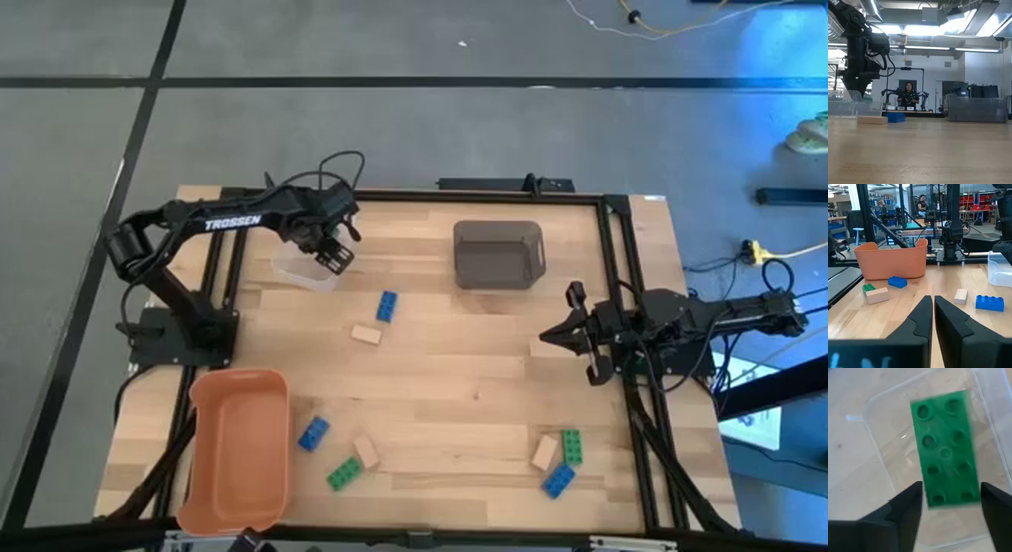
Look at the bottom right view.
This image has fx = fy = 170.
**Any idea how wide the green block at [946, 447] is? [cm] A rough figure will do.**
approximately 3 centimetres

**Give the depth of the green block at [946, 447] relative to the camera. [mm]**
approximately 97 millimetres

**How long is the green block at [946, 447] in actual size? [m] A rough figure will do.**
approximately 0.06 metres

